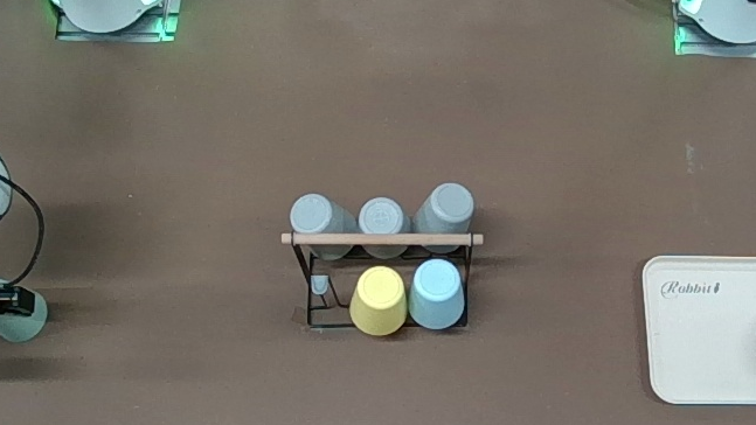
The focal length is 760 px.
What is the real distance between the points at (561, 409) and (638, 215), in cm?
32.9
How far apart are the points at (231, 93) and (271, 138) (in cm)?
10.6
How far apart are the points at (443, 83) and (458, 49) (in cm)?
6.8
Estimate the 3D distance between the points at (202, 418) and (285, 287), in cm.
22.0
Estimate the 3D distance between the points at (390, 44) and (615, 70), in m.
0.369
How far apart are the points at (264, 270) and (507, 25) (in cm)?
57.4
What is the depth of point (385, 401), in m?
1.071
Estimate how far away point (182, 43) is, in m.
1.265
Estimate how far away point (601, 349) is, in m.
1.095
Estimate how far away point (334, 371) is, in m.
1.085
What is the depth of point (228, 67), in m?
1.255
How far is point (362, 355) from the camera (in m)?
1.094
